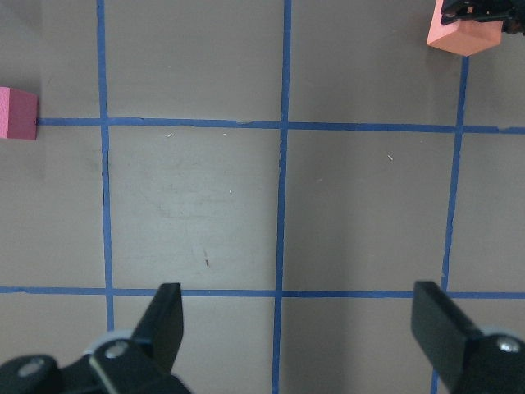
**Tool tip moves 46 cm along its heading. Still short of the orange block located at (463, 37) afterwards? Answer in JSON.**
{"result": false}

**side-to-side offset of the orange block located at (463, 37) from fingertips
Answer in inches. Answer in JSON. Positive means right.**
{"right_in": 8.1}

